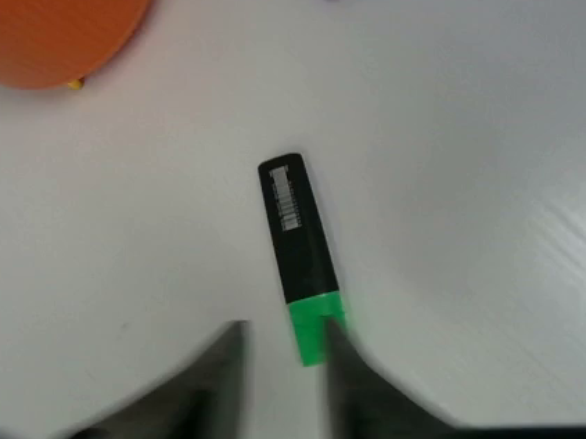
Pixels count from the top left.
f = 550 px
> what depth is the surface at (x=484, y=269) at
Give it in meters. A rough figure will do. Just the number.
0.25
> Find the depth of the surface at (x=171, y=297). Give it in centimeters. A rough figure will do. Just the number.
29
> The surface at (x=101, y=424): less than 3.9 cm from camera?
No
